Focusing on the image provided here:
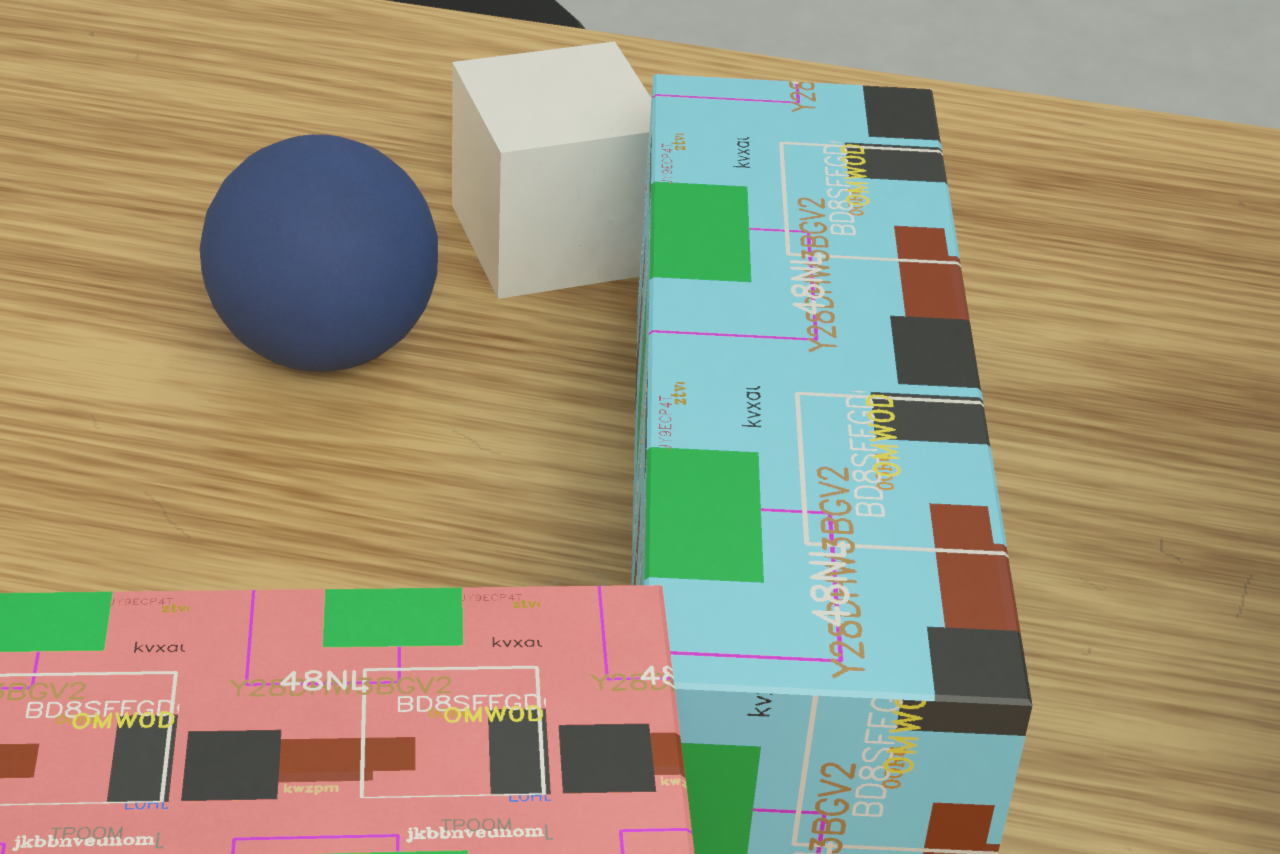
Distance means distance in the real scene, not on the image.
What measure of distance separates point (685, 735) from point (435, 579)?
0.400 ft

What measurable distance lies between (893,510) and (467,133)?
206 millimetres

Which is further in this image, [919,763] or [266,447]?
[266,447]

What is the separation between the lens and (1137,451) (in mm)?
557

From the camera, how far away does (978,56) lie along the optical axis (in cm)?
239.9

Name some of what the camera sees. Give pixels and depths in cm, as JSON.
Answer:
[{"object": "ball", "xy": [319, 253], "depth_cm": 52.5}]

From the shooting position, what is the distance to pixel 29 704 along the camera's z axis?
0.33 m

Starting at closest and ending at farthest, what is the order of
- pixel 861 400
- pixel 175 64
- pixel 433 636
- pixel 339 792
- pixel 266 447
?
pixel 339 792
pixel 433 636
pixel 861 400
pixel 266 447
pixel 175 64

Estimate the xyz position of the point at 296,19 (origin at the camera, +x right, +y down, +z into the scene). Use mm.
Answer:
(-104, -123, 694)

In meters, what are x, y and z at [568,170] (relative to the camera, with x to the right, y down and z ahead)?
(-0.018, -0.064, 0.573)

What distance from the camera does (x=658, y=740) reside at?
0.34 meters

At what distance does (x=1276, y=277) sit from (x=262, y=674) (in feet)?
1.20

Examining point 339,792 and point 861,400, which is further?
point 861,400

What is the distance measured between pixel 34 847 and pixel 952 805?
6.69 inches

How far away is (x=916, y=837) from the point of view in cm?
41.7

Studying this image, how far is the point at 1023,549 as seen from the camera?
52.8 centimetres

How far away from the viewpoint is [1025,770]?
1.558ft

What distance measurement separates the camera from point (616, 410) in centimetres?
55.8
